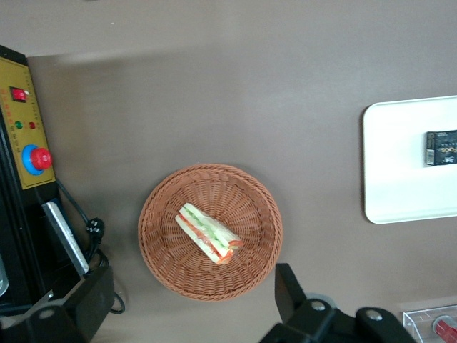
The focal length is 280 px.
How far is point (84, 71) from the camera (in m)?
0.561
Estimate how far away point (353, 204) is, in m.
0.623
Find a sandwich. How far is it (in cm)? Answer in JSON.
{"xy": [210, 233], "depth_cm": 52.1}
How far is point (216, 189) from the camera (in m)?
0.594
